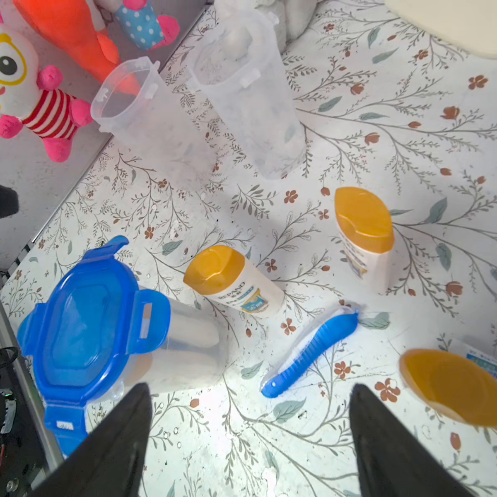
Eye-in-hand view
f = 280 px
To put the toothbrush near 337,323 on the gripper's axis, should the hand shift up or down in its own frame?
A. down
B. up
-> A.
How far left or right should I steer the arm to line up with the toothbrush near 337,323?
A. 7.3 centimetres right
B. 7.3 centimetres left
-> A.
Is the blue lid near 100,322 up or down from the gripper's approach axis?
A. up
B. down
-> B.
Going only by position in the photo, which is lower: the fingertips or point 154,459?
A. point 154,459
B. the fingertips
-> A.
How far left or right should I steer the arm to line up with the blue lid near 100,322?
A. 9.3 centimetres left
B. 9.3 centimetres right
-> A.
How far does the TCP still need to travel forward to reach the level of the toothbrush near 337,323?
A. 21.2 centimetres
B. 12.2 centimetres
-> B.
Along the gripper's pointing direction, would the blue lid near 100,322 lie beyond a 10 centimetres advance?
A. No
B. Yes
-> A.
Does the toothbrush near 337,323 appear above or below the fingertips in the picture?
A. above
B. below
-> A.
